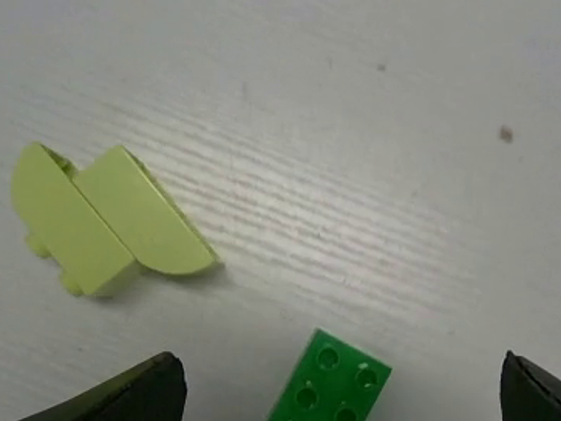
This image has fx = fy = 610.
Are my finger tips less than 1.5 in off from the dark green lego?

no

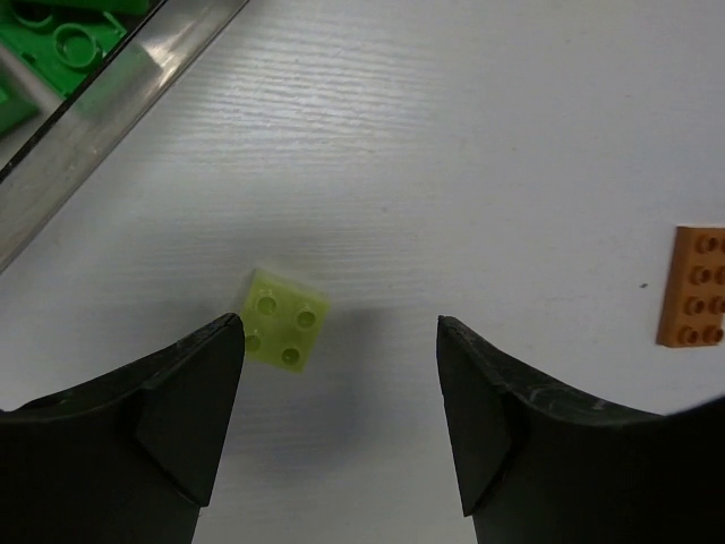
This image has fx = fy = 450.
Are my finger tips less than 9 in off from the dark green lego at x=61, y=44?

yes

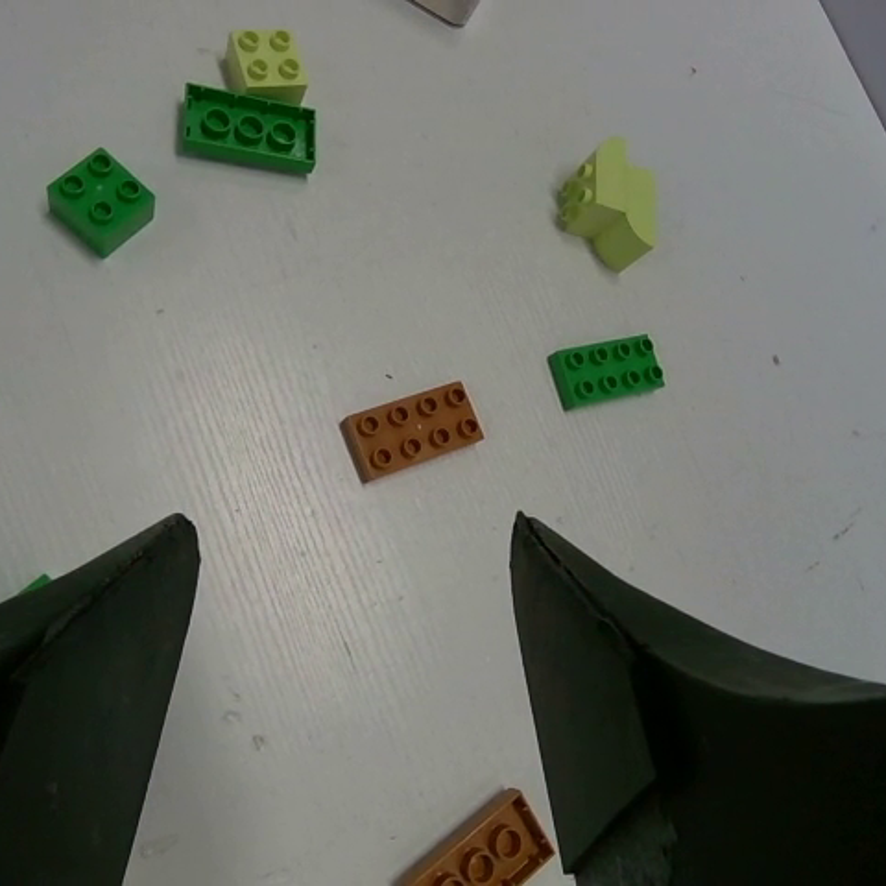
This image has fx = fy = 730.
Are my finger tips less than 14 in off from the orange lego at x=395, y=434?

yes

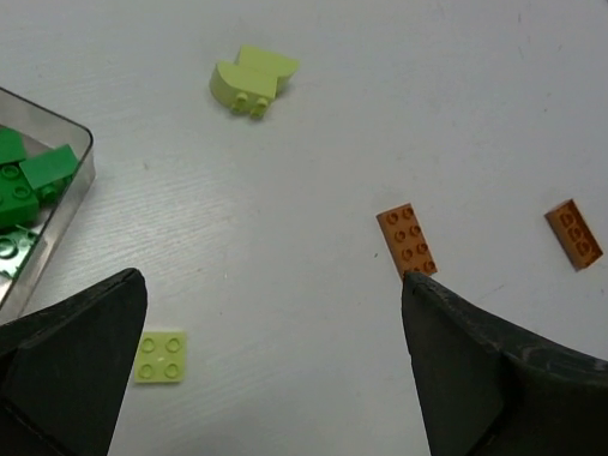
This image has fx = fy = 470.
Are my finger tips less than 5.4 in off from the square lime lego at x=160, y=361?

no

